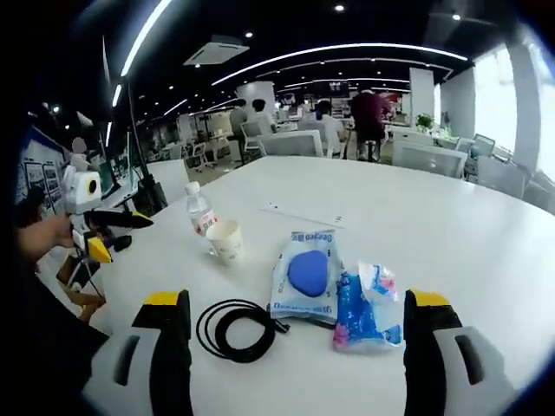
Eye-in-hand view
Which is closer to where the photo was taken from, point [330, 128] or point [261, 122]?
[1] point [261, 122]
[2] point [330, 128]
[2]

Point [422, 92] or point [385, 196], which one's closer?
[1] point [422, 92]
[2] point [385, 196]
[2]

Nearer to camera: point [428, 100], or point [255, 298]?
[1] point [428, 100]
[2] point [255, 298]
[2]

